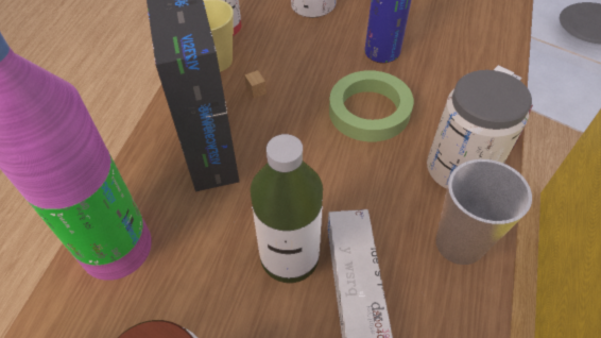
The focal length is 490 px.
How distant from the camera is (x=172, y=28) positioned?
19.00 inches

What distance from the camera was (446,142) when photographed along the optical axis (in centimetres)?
57.2

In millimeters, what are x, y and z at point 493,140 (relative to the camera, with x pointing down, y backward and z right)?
(-28, -534, 197)

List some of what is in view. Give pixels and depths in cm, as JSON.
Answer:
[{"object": "can", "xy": [389, 11], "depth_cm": 68.4}, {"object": "bottle", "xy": [287, 212], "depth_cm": 43.5}, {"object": "box", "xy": [190, 73], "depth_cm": 47.2}, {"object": "jar", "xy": [479, 121], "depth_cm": 52.3}]

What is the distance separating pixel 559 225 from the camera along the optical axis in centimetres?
151.0

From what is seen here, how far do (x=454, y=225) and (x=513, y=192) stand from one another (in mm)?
67

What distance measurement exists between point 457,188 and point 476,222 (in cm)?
6.5

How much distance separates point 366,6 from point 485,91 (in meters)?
0.366

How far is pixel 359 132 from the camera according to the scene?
2.162 ft

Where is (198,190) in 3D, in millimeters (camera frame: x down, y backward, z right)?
(28, -620, -132)

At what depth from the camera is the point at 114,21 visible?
2.368 m

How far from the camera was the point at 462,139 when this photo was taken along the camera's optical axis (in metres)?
0.548

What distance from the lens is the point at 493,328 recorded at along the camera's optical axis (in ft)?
1.708

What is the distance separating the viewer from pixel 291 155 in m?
0.406
